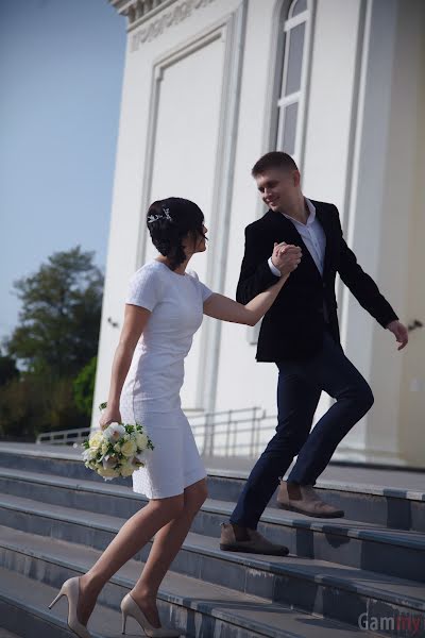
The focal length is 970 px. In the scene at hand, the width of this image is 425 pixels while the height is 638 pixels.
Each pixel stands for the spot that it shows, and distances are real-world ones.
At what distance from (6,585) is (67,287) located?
5842cm

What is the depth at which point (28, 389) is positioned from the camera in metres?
57.9

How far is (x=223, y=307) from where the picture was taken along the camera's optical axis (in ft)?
14.3

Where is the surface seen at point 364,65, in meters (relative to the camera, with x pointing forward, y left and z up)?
(12.16, -1.90, 3.16)

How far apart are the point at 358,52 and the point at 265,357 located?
327 inches

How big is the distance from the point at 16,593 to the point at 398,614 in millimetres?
2628

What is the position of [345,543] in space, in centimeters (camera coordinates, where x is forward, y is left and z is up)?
(473, -65, -109)

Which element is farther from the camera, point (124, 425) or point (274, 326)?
point (274, 326)

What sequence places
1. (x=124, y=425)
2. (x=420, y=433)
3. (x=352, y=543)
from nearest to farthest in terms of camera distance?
(x=124, y=425)
(x=352, y=543)
(x=420, y=433)

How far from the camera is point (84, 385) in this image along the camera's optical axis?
56.2 metres

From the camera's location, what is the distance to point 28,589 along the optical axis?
584 centimetres

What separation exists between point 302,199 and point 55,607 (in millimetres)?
2489

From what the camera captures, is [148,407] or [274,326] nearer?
[148,407]

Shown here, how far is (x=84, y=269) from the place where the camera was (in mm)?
64688

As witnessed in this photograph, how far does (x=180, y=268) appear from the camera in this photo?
166 inches

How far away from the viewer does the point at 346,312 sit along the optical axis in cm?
1205

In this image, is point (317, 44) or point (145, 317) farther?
point (317, 44)

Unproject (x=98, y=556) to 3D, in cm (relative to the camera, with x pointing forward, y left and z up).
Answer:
(620, 73, -151)

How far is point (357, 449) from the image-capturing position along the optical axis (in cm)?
1145

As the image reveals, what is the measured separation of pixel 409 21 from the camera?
11883mm

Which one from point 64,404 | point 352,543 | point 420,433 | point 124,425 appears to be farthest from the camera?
point 64,404

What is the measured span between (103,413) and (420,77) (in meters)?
9.04

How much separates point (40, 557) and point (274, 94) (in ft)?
32.5
